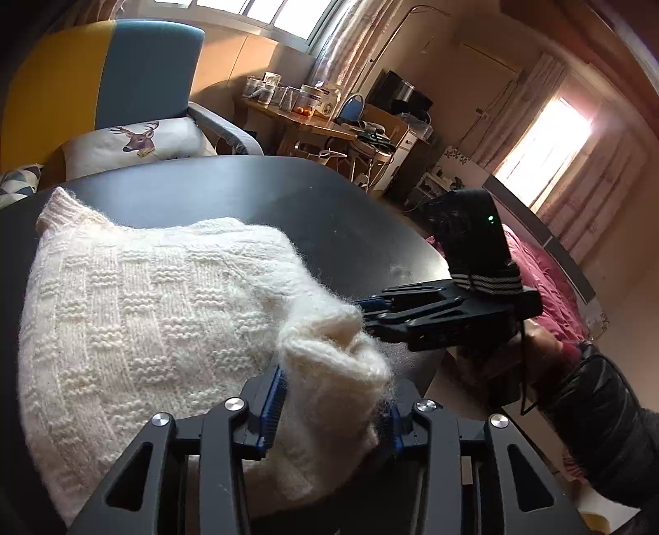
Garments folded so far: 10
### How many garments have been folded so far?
10 garments

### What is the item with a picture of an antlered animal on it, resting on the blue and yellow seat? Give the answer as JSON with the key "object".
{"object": "cushion"}

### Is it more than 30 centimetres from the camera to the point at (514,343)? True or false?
false

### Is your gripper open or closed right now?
Open

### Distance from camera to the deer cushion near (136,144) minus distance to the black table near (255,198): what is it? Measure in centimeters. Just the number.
8.0

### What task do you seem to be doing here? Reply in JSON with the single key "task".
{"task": "handling or folding a cream knitted garment on a black table"}

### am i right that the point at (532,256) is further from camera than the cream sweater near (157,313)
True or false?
true

